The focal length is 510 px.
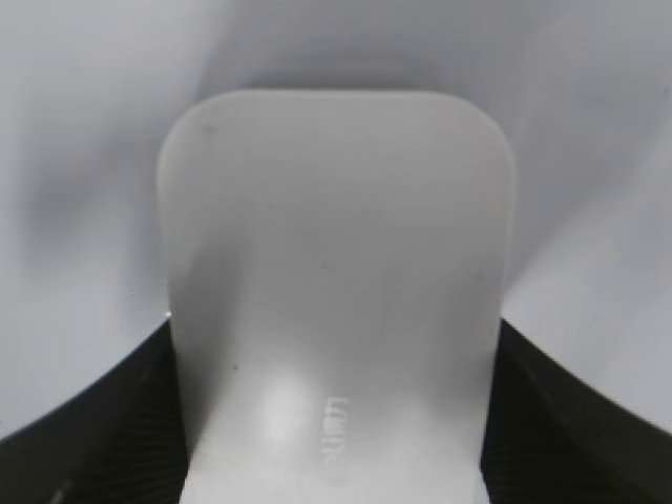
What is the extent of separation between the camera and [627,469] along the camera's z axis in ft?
0.203

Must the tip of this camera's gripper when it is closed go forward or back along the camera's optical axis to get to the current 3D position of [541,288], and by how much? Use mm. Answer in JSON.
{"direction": "forward", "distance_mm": 30}

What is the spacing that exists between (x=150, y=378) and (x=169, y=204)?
0.101ft

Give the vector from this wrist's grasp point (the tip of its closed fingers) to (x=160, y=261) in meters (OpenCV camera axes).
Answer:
(-0.045, -0.018, 0.013)

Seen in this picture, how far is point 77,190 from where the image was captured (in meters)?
0.125

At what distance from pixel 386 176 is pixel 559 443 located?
5.1cm

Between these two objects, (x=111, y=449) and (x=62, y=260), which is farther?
(x=62, y=260)

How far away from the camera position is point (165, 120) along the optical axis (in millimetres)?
119

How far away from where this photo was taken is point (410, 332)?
10.2 cm

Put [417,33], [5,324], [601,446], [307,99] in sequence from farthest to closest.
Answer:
[5,324] > [417,33] > [307,99] > [601,446]

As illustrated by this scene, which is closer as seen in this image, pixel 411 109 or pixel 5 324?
pixel 411 109

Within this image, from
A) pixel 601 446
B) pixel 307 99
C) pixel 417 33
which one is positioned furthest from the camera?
pixel 417 33

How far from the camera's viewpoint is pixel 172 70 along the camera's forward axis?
0.377 feet

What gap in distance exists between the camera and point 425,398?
10.5cm

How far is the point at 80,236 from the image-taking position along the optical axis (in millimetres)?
130

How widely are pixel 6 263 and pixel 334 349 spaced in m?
0.090

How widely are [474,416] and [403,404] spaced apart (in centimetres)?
1.5

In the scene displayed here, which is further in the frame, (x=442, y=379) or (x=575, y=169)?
(x=575, y=169)

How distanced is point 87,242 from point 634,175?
143 millimetres

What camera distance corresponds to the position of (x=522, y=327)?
156 mm

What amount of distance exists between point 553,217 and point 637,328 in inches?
2.02

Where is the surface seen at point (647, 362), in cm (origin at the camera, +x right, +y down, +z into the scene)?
(9.9, 4.1, 16.6)

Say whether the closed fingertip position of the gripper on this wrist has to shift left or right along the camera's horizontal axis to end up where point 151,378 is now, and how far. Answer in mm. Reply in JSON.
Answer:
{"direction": "left", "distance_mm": 30}

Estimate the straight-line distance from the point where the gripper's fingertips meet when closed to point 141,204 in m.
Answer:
0.058

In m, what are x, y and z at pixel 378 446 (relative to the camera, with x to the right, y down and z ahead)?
(0.008, 0.044, 0.107)

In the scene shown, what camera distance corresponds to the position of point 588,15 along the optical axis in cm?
11.8

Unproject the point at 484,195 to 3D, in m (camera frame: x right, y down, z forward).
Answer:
(0.028, -0.007, 0.098)
